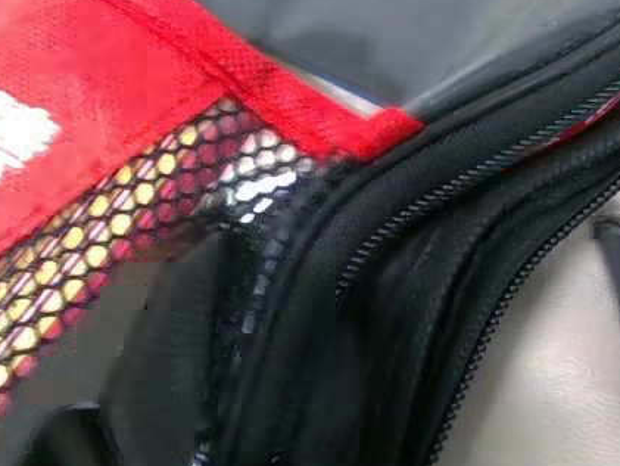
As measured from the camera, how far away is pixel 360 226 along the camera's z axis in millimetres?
92

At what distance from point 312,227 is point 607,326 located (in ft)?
0.195

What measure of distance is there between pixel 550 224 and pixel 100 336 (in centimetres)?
7.2

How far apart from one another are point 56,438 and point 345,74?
0.066 meters

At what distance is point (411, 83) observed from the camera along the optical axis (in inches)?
3.69

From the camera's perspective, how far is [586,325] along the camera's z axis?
0.106m

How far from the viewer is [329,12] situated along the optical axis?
10.1cm

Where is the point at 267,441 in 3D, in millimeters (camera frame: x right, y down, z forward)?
(-6, 32, 94)

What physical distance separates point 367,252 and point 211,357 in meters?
0.029

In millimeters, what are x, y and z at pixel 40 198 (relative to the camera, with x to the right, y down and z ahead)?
(-44, -6, 99)

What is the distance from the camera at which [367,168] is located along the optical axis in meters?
0.089

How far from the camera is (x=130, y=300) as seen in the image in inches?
2.86

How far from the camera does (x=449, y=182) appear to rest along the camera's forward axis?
3.53 inches

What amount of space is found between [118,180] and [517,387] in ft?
0.257

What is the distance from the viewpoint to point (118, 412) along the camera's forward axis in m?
0.066

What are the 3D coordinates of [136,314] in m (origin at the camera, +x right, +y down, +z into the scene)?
(-0.020, 0.009, 0.070)

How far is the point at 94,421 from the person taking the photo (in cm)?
6.3
